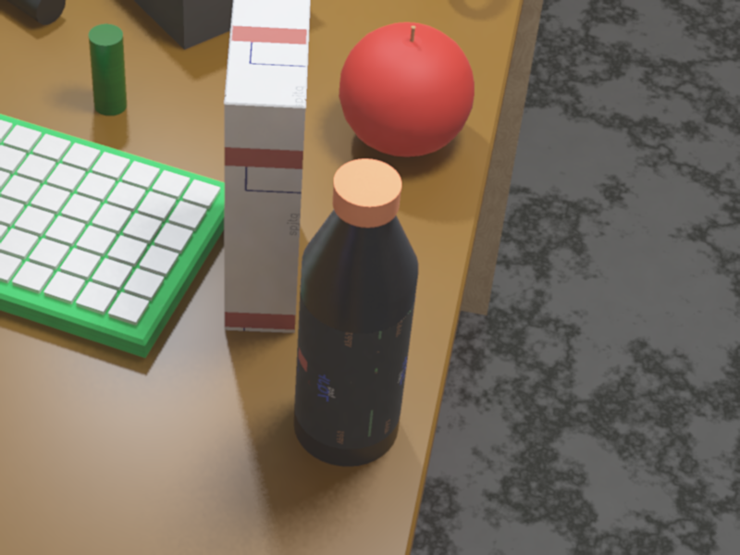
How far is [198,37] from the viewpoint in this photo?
1.041 m

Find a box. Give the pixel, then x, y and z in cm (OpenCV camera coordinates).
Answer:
(264,162), at (-5.2, -5.6, 79.2)

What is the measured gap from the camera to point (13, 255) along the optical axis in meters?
0.892

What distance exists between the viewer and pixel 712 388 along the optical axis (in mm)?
1949

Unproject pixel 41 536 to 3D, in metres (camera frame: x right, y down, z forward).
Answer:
(-0.159, 0.125, 0.789)

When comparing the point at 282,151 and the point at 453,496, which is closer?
the point at 282,151

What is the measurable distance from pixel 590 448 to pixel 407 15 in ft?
2.975

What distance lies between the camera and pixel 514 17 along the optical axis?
3.566 feet

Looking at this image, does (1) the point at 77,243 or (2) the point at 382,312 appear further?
(1) the point at 77,243

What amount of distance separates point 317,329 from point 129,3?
394mm

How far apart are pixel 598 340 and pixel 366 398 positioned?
1231 millimetres

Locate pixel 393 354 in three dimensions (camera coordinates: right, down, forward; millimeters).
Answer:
(11, 37, 774)

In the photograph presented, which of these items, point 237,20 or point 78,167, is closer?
point 237,20

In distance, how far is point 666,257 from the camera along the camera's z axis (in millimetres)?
2091

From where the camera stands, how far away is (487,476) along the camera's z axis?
1.839 m

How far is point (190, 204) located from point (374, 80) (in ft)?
0.418

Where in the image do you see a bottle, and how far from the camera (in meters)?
(355,320), 0.746 meters

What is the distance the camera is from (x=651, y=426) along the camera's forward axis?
6.243 feet

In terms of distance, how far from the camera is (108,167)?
0.940m
